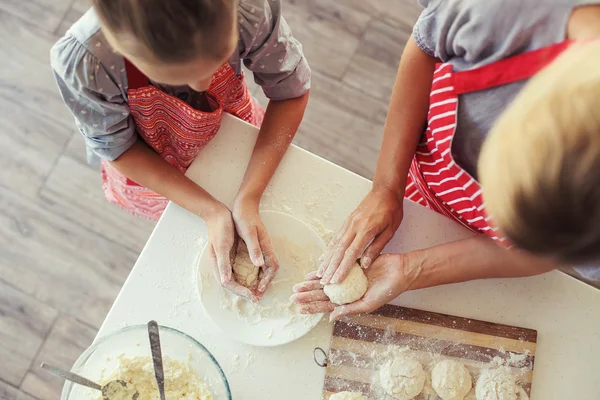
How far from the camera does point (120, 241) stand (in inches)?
69.8

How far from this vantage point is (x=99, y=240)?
177 cm

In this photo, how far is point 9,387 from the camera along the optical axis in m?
1.65

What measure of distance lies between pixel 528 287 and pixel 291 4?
1.37 metres

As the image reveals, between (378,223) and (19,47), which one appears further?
(19,47)

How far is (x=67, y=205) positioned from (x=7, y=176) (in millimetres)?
235

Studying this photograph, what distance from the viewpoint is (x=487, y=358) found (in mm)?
1006

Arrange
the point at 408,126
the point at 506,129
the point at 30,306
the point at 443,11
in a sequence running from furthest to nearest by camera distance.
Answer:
the point at 30,306, the point at 408,126, the point at 443,11, the point at 506,129

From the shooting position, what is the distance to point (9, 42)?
1.88 metres

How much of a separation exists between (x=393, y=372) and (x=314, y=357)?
0.15 meters

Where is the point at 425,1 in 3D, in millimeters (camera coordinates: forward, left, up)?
(907, -220, 348)

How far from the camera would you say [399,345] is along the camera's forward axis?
39.8 inches

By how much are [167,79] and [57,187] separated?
49.2 inches

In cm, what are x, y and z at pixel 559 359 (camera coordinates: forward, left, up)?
(101, -51, -31)

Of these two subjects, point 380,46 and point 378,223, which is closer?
point 378,223

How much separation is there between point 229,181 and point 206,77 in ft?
1.07

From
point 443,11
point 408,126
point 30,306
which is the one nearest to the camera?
point 443,11

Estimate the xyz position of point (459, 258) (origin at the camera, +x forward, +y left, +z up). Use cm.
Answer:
(100, -31, -11)

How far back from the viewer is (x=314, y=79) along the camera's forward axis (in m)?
1.90

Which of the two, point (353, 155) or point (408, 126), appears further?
point (353, 155)

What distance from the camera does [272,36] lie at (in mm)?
951

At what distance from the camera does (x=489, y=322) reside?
102 centimetres

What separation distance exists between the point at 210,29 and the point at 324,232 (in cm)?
51
